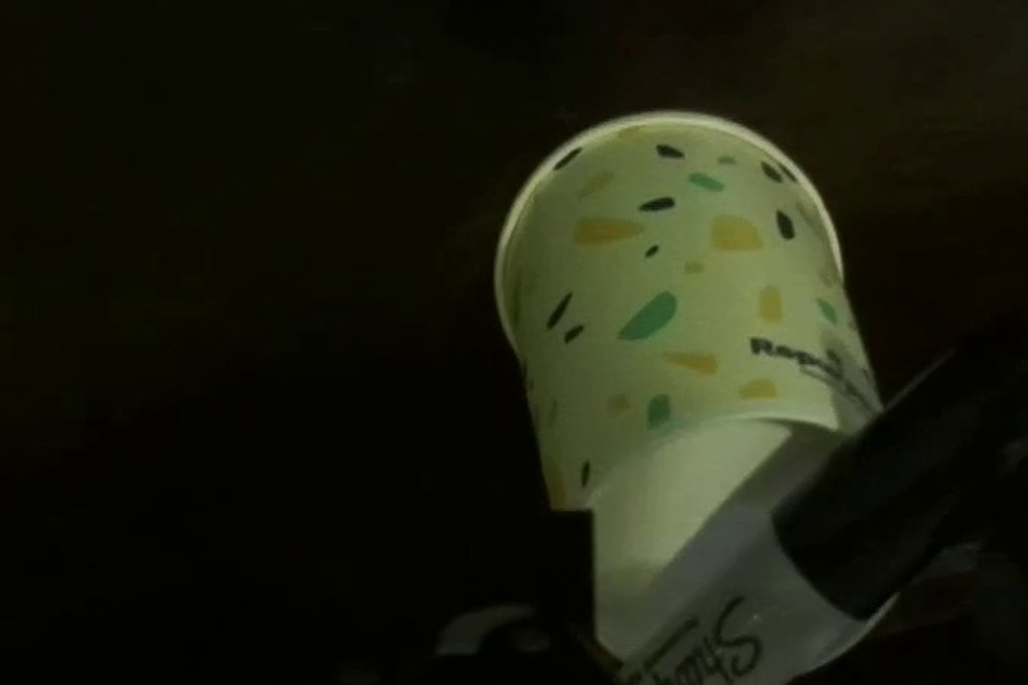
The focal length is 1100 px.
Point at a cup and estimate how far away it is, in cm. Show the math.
Position in the image: (672, 300)
Endpoints: (530, 413), (854, 324)
Size in the image = √((854 - 530)² + (413 - 324)²) = 336 px
True size ≈ 6.5 cm
Distance = focal length × true size / size in the image = 1100 × 6.5 / 336 = 21.3 cm
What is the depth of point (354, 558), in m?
0.320
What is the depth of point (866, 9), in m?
0.245
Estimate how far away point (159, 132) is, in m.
0.251
